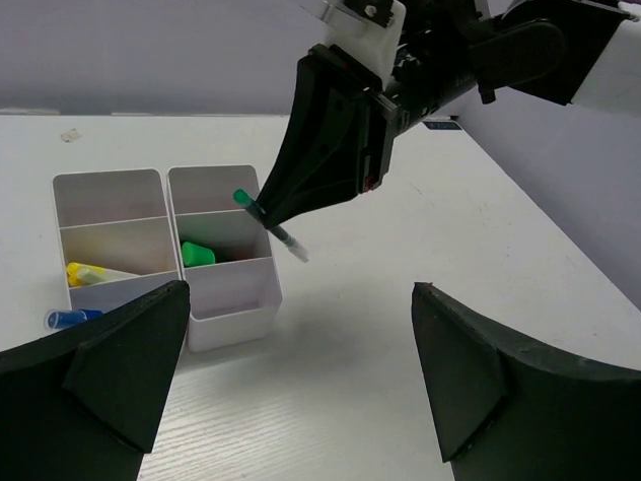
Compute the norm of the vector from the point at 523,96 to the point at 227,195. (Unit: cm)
75.5

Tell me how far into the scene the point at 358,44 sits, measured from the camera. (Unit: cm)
24.3

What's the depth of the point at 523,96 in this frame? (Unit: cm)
88.8

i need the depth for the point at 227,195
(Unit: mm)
453

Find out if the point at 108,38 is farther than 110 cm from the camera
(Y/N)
N.

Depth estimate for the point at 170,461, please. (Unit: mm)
350

